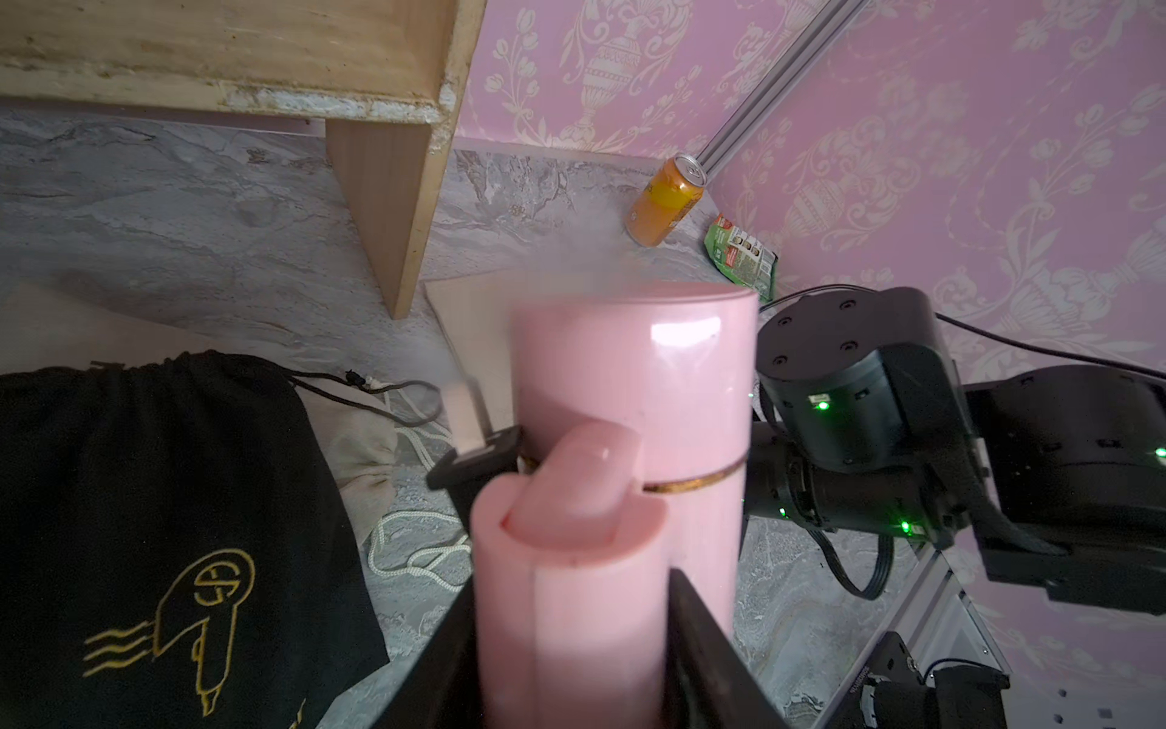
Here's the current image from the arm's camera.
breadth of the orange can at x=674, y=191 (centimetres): 6.2
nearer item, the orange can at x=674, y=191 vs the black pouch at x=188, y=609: black pouch
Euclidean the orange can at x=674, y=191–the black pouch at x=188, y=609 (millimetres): 546
